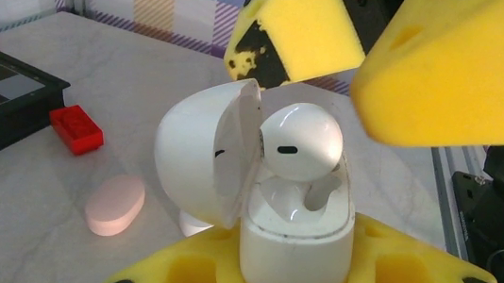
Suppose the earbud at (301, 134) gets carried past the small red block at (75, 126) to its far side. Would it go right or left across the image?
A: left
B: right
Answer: A
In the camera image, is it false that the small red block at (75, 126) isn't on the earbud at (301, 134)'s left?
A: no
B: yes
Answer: B
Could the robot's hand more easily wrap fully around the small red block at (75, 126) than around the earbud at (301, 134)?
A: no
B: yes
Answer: A
